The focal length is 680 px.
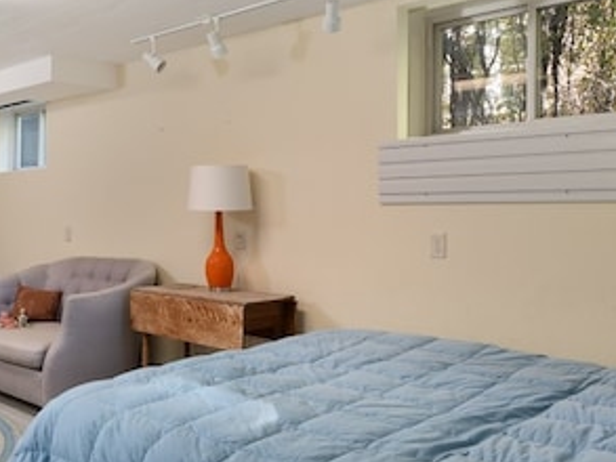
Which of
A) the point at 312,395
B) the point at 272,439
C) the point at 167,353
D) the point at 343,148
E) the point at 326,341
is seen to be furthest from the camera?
the point at 167,353

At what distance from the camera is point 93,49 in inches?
170

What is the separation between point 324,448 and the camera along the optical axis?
1771mm

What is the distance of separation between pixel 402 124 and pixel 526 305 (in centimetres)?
102

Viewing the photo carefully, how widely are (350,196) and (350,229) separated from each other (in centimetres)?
18

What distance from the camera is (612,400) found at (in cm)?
237

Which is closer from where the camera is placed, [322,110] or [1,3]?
[1,3]

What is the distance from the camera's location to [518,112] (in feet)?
11.4

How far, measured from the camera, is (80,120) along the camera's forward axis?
5076mm

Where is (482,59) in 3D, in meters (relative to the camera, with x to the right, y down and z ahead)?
(0.82, -0.85, 3.58)

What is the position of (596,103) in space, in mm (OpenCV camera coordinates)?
(1209, -558, 3276)

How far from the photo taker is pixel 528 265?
325cm

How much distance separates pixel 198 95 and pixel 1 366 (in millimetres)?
2177

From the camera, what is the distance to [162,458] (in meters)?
1.78

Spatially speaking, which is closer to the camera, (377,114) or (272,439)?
(272,439)

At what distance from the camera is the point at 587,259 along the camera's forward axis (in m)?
3.13

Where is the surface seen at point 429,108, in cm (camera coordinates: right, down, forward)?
(59, -63, 368)

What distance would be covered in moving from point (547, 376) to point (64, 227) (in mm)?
3818

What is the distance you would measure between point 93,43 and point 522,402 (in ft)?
10.6

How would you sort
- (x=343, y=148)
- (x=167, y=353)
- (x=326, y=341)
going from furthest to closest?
1. (x=167, y=353)
2. (x=343, y=148)
3. (x=326, y=341)

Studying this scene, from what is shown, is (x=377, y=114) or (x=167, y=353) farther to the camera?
(x=167, y=353)

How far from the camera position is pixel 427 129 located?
3.68 m

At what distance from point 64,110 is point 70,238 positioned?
104 cm
